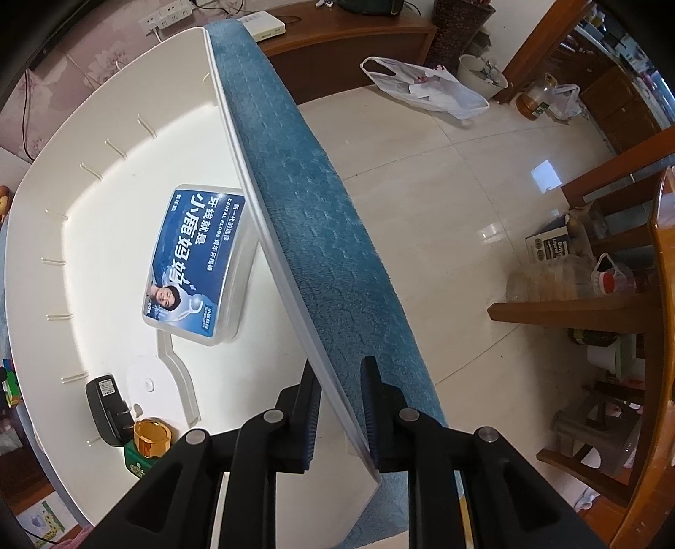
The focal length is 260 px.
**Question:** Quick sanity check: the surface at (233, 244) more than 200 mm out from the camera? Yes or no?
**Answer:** no

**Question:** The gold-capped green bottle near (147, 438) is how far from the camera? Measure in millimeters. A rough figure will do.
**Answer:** 123

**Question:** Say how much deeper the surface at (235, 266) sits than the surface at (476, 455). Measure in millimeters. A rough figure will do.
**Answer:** 72

